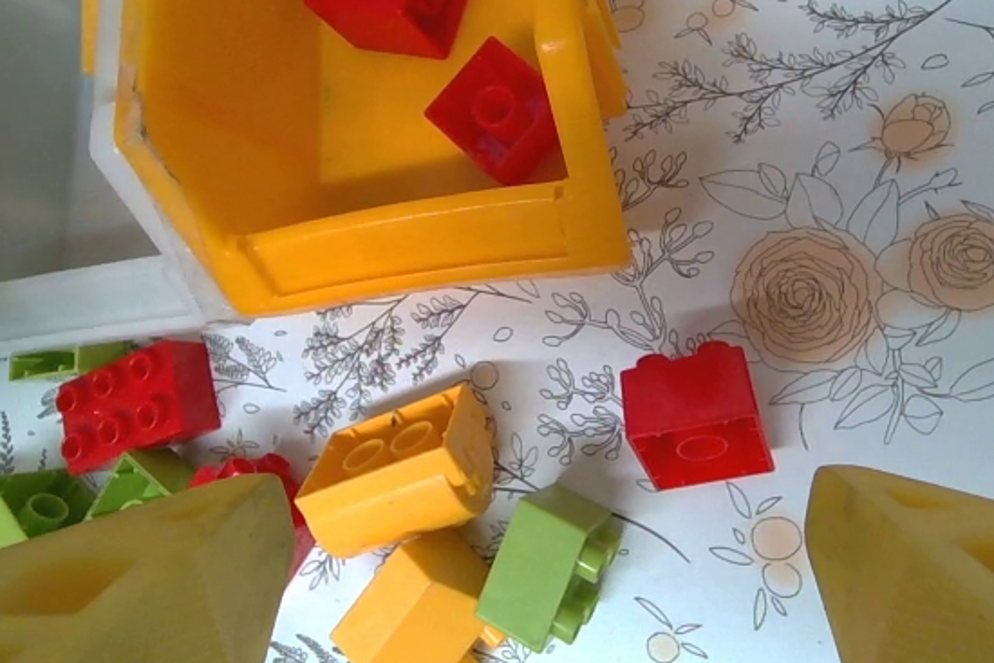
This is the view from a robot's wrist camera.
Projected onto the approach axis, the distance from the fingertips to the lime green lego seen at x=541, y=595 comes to 4.8 cm.
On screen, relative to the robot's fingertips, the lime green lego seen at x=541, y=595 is lower.
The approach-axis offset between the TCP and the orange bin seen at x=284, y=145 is 15.1 cm.
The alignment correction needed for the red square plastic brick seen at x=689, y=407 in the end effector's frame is 3.5 cm to the right and 3.6 cm down.
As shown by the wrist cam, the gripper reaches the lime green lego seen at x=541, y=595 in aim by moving down.
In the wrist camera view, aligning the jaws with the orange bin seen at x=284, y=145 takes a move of 8.3 cm to the left and 0.1 cm up.
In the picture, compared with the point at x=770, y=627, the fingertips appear higher.
